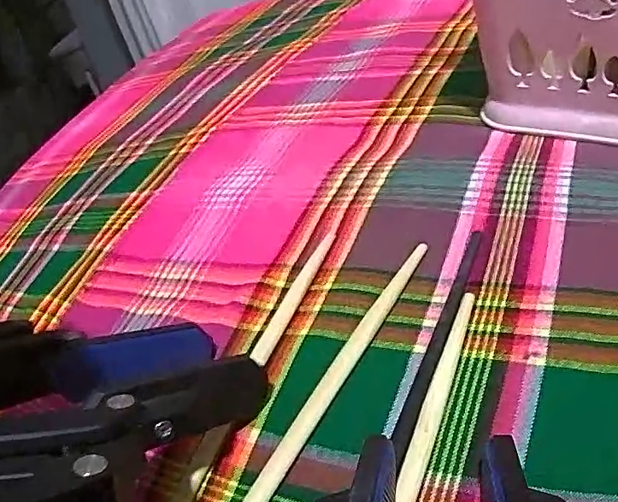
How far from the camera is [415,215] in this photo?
0.198 m

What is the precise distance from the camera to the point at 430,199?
202 mm

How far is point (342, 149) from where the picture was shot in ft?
0.840

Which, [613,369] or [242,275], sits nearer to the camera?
[613,369]

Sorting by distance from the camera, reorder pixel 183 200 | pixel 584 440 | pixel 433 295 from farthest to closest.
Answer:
pixel 183 200 → pixel 433 295 → pixel 584 440

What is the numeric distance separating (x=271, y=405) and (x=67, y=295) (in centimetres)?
15.0

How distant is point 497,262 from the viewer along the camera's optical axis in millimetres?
167

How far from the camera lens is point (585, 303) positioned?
142 millimetres

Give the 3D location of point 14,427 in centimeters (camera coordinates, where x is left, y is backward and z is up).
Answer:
(6.7, -9.8, -3.4)

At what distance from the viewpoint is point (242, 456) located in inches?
5.75

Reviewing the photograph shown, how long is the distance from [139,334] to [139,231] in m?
0.113

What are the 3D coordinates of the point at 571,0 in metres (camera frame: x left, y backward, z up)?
(-0.096, -0.173, 0.104)

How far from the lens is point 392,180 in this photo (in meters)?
0.220

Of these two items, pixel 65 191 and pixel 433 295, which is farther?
pixel 65 191

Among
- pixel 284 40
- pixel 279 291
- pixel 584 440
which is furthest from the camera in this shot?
pixel 284 40

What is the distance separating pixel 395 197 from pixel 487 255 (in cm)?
5.2

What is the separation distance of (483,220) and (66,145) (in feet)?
1.326

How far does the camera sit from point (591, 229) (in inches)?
6.42

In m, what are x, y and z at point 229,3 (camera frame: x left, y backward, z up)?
(0.226, -1.212, 0.616)

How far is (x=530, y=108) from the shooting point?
21.9 cm

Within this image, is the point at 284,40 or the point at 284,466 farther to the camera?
the point at 284,40

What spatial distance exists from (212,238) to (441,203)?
10.2 centimetres

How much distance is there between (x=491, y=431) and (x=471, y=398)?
0.039ft
